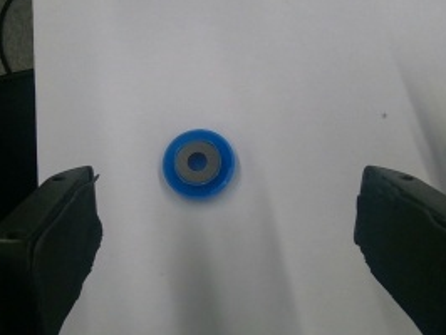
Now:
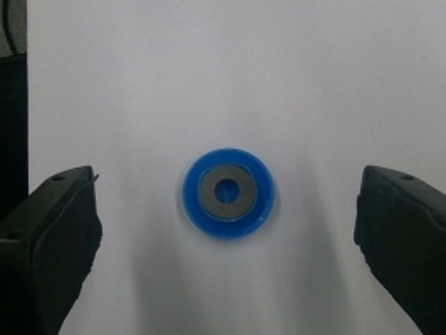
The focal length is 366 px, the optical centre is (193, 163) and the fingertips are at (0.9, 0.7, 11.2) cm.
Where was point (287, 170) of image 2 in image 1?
[245, 145]
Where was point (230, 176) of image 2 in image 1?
[199, 150]
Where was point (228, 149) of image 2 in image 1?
[198, 130]
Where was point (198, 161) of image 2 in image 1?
[175, 139]
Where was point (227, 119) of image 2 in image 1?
[197, 106]
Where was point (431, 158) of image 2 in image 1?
[357, 133]
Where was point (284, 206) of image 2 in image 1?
[243, 173]
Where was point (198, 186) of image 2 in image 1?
[175, 158]
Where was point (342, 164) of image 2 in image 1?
[288, 140]
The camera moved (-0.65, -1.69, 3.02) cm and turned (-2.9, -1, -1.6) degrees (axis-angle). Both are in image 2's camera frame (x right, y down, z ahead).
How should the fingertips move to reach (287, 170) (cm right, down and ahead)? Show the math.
In image 1: (245, 145)
Lens distortion: small
Corrected for the turn = (245, 145) rotated by (2.9, 1, 1.6) degrees = (252, 128)
Disparity in y = 128 - 170 = -42 px
Pixels from centre = 128 - 163 = -35 px
Depth = (focal length · move down - pixels from centre · move ahead) / disparity = (366 · (-1.69) - (-35) · 3.02) / (-42) = (-618.54 - (-105.7)) / (-42) = -512.84 / (-42) = 12.2 cm
Right of the camera = (x - centre x) · depth / focal length = (287 - 193) · 12.2 / 366 = 3.1 cm
Down from the camera = (y - centre y) · depth / focal length = (170 - 163) · 12.2 / 366 = 0.2 cm
From the fingertips = (right, down, depth) - fingertips = (3.1, 0.2, 12.2) - (0.9, 0.7, 11.2) = (2.2, -0.5, 1.0) cm
Between the fingers? maybe
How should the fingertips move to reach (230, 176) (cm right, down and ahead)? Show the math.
In image 1: (199, 150)
Lens distortion: small
Corrected for the turn = (199, 150) rotated by (2.9, 1, 1.6) degrees = (206, 132)
Disparity in y = 132 - 176 = -44 px
Pixels from centre = 132 - 163 = -31 px
Depth = (focal length · move down - pixels from centre · move ahead) / disparity = (366 · (-1.69) - (-31) · 3.02) / (-44) = (-618.54 - (-93.62)) / (-44) = -524.92 / (-44) = 11.9 cm
Right of the camera = (x - centre x) · depth / focal length = (230 - 193) · 11.9 / 366 = 1.2 cm
Down from the camera = (y - centre y) · depth / focal length = (176 - 163) · 11.9 / 366 = 0.4 cm
From the fingertips = (right, down, depth) - fingertips = (1.2, 0.4, 11.9) - (0.9, 0.7, 11.2) = (0.3, -0.3, 0.7) cm
Between the fingers? maybe
